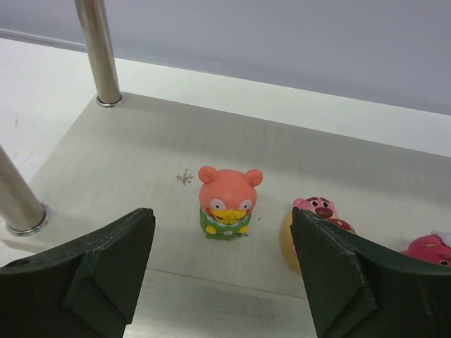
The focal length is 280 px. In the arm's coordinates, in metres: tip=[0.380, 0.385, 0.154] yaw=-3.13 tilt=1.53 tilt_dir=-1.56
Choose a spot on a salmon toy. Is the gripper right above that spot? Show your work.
Salmon toy: pixel (227, 195)
Where the gripper would land: (207, 258)
Error right in the image ≈ 0.009 m
Error up in the image ≈ 0.023 m
Image right, in the arm's axes = (cos(yaw), sin(yaw)) = (cos(-3.13), sin(-3.13)) = (-1.000, -0.012)
Image up, in the arm's axes = (-sin(yaw), cos(yaw)) = (0.012, -1.000)
Move = error right * image right + error up * image up = 0.009 * (-1.000, -0.012) + 0.023 * (0.012, -1.000) = (-0.009, -0.023) m
New position = tip + move = (0.380, 0.385) + (-0.009, -0.023) = (0.371, 0.362) m
Length of the move = sqrt((-0.009)^2 + (-0.023)^2) = 0.025 m
Lined up (within 0.02 m)? 0.025 >= 0.02, so no
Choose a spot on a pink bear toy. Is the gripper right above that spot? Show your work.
Pink bear toy: pixel (431, 248)
Where the gripper would land: (207, 258)
Error right in the image ≈ 0.151 m
Error up in the image ≈ -0.004 m
Image right, in the arm's axes = (cos(yaw), sin(yaw)) = (cos(-3.13), sin(-3.13)) = (-1.000, -0.012)
Image up, in the arm's axes = (-sin(yaw), cos(yaw)) = (0.012, -1.000)
Move = error right * image right + error up * image up = 0.151 * (-1.000, -0.012) + (-0.004) * (0.012, -1.000) = (-0.151, 0.002) m
New position = tip + move = (0.380, 0.385) + (-0.151, 0.002) = (0.229, 0.387) m
Length of the move = sqrt((-0.151)^2 + 0.002^2) = 0.151 m
Lined up (within 0.02 m)? 0.151 >= 0.02, so no
